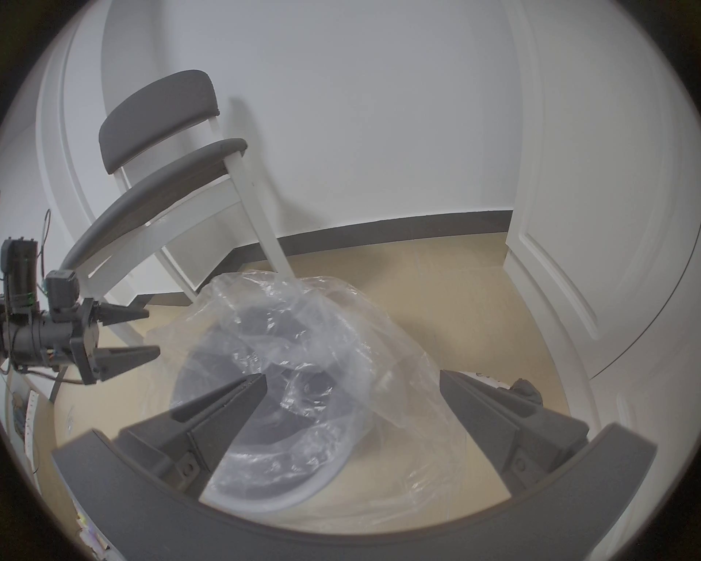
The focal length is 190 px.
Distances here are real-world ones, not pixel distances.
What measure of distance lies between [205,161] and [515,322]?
0.65 metres

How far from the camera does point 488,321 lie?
1.237ft

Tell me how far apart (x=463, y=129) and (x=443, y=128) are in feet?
0.21

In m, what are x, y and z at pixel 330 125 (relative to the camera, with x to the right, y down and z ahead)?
(-0.060, -0.465, 0.466)

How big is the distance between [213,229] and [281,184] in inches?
14.99

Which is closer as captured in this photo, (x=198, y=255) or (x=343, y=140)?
(x=343, y=140)

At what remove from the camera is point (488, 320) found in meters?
0.38

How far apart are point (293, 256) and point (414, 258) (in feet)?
1.62

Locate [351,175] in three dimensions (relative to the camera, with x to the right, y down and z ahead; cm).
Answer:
(0.0, -34.3, 56.7)

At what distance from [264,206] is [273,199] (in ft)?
0.17

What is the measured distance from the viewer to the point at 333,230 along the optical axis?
0.70 metres

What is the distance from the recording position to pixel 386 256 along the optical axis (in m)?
0.65

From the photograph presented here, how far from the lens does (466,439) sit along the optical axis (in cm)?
22.6

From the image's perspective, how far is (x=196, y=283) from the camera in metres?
0.61

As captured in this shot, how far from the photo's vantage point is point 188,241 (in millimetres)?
578

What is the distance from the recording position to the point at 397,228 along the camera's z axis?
2.192ft

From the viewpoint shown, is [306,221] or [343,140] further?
[306,221]

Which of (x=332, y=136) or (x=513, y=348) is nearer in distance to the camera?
(x=513, y=348)

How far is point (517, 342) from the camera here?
0.32 meters

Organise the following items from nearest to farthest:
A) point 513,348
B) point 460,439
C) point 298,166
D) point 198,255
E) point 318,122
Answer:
point 460,439 → point 513,348 → point 318,122 → point 298,166 → point 198,255

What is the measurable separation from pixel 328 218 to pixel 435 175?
15.84 inches

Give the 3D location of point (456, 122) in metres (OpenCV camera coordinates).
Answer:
(0.312, -0.469, 0.409)

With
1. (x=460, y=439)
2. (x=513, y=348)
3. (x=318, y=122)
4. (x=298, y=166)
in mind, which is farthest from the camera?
(x=298, y=166)
